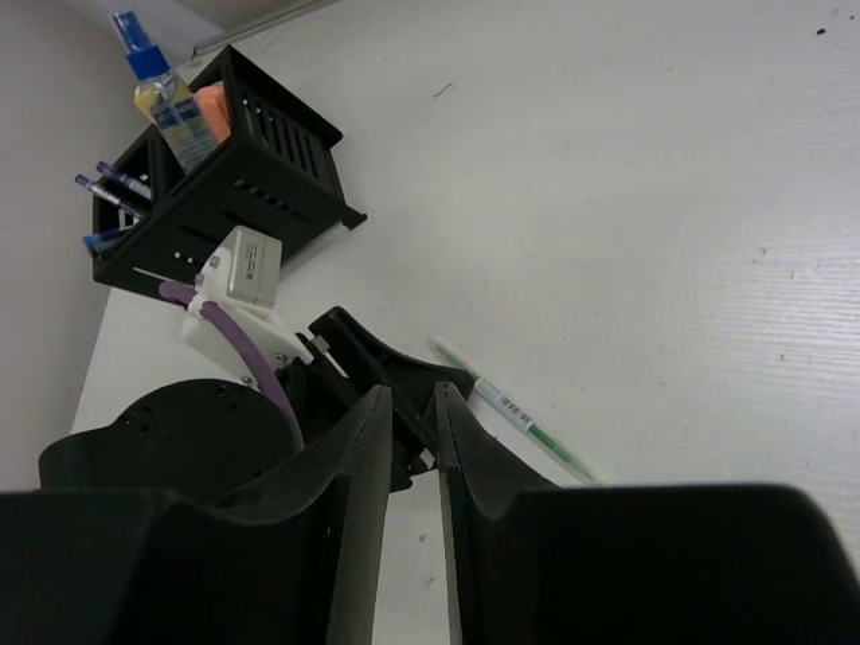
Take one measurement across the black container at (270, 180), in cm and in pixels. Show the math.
True span ≈ 21.4 cm
Opposite edges: (142, 294), (314, 113)
Span in pixels = √((314 − 142)² + (294 − 113)²) = 250 px
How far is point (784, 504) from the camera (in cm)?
3.3
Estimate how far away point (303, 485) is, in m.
0.079
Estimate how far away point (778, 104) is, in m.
0.300
